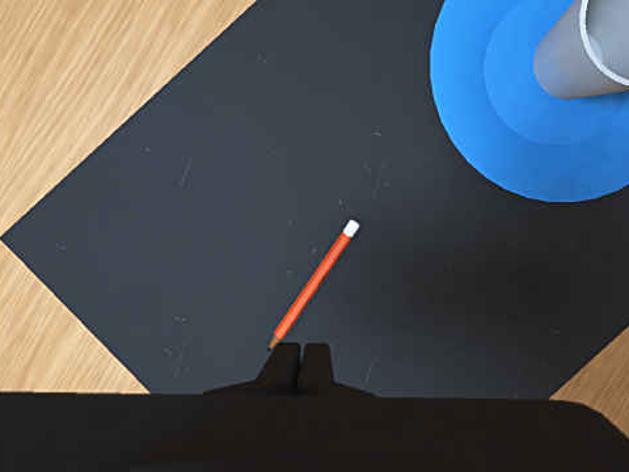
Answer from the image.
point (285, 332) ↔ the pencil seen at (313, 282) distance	40 millimeters
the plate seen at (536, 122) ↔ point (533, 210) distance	62 millimeters
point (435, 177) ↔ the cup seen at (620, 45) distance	146 millimeters
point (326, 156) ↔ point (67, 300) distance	207 millimeters
